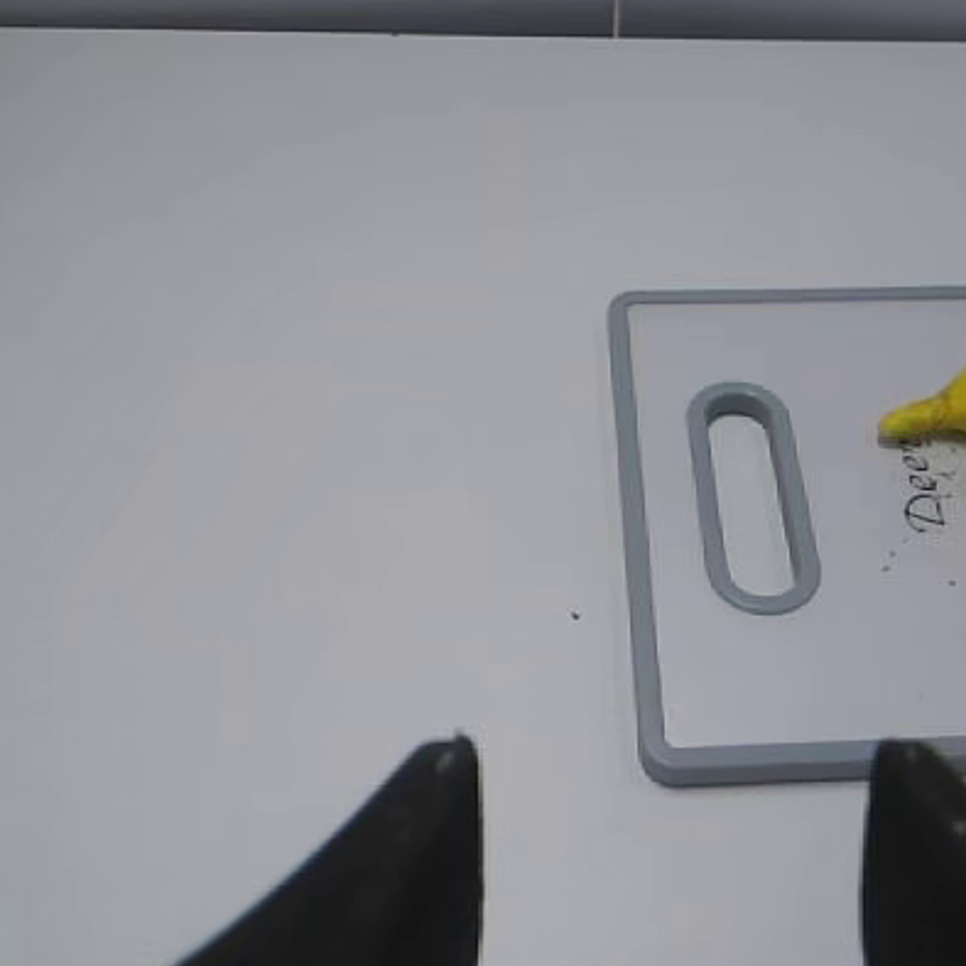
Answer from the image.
Moving forward 0.5 m along where it's aimed, does the hand stay short of the board seen at 670,574?
nope

Is the board seen at 670,574 on the gripper's line, within 0.05 m?
nope

